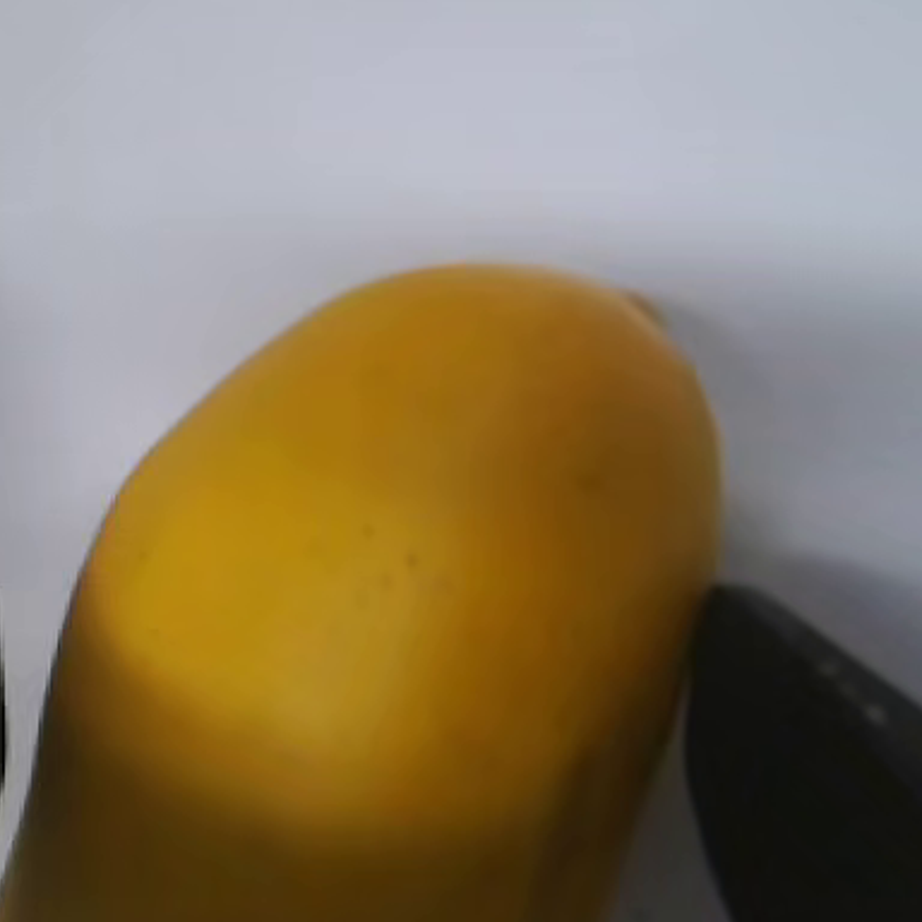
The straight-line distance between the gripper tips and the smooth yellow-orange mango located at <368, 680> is 0.030 m.
